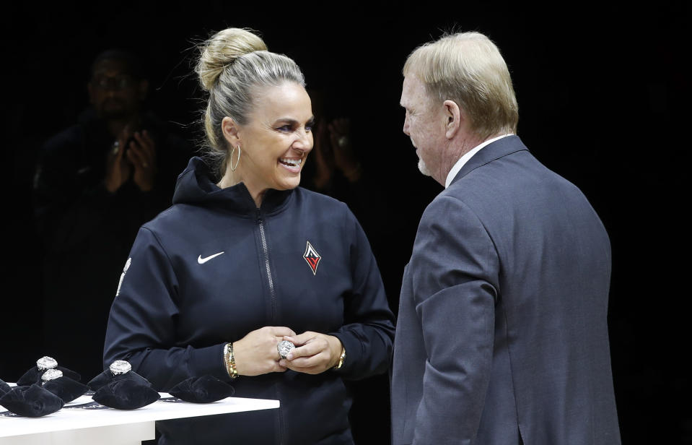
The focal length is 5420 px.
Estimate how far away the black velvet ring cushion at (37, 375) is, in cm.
1037.2
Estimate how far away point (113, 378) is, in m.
10.375
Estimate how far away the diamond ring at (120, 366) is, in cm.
1038.8
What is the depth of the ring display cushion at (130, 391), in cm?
1026.5
